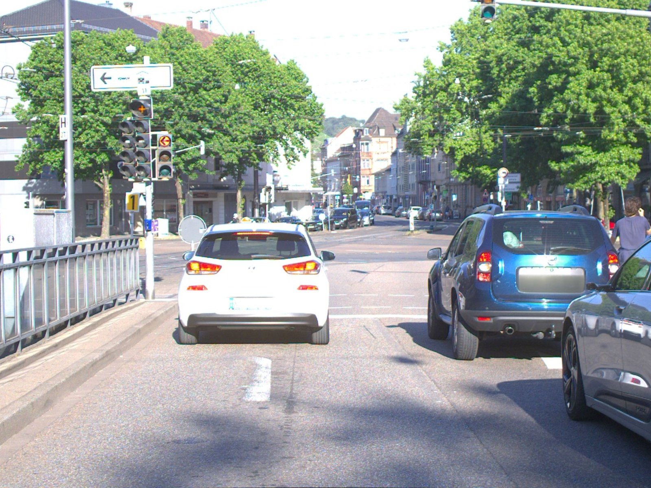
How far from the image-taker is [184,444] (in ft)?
30.7

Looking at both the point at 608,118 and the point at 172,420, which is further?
the point at 608,118

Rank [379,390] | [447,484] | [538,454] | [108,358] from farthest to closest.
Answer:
[108,358] > [379,390] > [538,454] > [447,484]

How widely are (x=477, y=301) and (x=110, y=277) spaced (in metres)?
6.11

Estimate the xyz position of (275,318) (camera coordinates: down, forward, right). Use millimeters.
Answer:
(852, 16018, -578)

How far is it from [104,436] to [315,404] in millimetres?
2193

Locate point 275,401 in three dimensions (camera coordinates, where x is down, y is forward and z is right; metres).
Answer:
(1.30, 11.61, -0.42)

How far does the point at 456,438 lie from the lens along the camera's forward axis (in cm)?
968

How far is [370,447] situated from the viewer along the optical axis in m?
9.33

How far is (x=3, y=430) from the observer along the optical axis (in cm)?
920

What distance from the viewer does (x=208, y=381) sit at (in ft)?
42.7

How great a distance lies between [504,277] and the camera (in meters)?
14.2

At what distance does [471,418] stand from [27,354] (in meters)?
4.66

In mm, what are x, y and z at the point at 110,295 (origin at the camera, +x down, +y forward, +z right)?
(673, 18453, -2850)

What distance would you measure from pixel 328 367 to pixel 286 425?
413cm

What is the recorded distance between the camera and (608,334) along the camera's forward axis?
9.47 metres

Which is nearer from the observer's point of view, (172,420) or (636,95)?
(172,420)

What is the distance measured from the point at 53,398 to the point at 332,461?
301 cm

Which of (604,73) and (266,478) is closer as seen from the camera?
(266,478)

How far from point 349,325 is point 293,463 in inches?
453

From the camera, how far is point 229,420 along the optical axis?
415 inches

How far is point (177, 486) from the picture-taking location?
7.91 meters

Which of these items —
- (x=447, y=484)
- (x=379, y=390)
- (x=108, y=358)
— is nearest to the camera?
(x=447, y=484)
